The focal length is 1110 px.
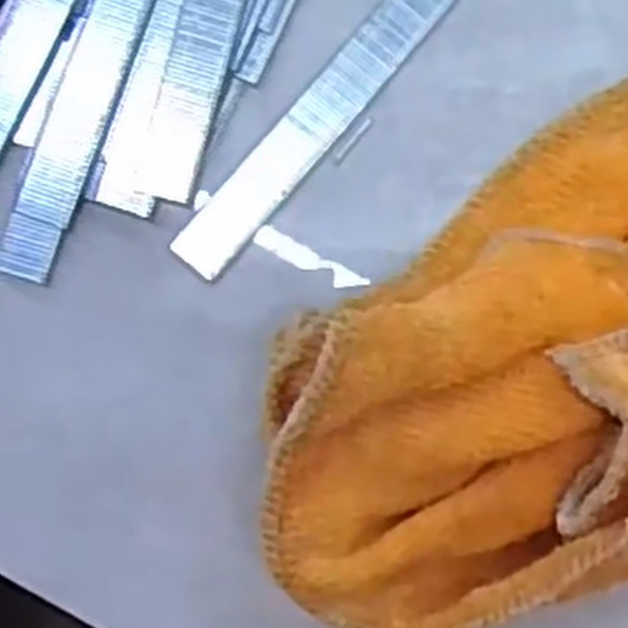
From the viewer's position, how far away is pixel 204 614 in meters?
0.271

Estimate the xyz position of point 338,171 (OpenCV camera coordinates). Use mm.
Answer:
(6, -34, 267)

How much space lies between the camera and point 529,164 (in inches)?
10.36

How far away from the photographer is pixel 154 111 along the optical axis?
26.3 centimetres

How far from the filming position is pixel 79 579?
10.63 inches

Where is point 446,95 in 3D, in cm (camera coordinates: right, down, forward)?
(3.2, -5.4, 26.9)

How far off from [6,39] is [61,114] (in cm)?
2.2

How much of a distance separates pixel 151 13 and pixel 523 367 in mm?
120

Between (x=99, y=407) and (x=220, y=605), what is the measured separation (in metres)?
0.055

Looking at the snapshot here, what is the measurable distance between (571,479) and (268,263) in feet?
0.281

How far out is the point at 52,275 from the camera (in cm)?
26.5

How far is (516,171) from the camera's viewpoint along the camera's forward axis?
0.867ft

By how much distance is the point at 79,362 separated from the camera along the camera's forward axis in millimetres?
267

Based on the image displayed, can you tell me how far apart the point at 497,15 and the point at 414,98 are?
2.9 centimetres

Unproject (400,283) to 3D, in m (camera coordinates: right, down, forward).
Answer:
(0.020, -0.007, 0.256)

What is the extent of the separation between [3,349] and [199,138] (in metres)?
0.068

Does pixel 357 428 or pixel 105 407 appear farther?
pixel 105 407

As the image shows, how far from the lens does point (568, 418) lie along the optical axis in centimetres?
23.5

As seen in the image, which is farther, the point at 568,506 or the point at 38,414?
the point at 38,414

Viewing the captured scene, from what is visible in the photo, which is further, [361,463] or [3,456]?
[3,456]

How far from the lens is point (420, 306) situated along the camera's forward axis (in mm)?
232
